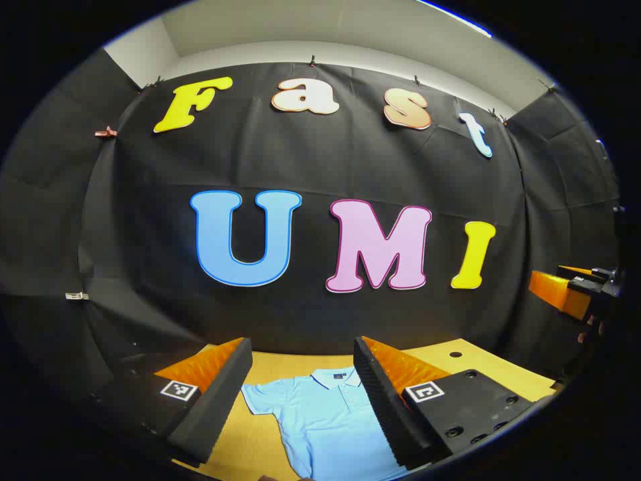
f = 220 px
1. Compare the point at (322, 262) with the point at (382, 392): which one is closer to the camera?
The point at (382, 392)
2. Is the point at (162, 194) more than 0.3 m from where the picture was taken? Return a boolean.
True
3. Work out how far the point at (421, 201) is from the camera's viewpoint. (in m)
About 0.656 m
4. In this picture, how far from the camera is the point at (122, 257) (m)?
About 0.513 m
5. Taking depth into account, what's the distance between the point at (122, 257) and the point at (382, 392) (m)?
About 0.853 m
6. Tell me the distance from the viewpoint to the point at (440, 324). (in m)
About 0.707 m
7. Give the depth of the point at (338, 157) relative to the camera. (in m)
About 0.630 m
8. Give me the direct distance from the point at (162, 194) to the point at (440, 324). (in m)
About 1.169 m
